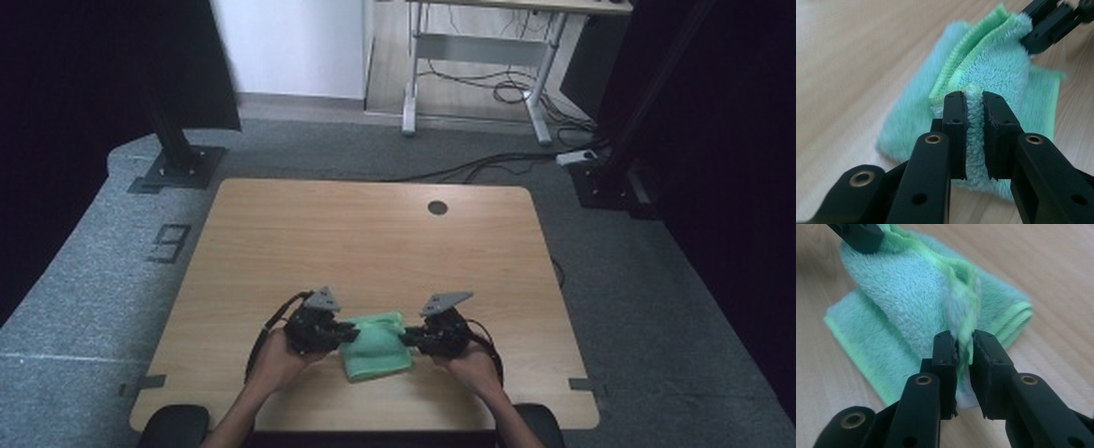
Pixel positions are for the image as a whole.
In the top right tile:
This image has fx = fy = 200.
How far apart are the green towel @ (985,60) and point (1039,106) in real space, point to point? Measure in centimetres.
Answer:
Roughly 6.7 centimetres.
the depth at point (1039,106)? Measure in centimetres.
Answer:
Roughly 17.2 centimetres.
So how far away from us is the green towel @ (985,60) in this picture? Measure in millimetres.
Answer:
Roughly 149 millimetres.
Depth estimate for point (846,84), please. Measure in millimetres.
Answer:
Roughly 164 millimetres.
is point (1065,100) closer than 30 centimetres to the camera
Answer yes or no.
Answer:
Yes.
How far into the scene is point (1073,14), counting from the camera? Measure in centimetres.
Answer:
Roughly 14.1 centimetres.
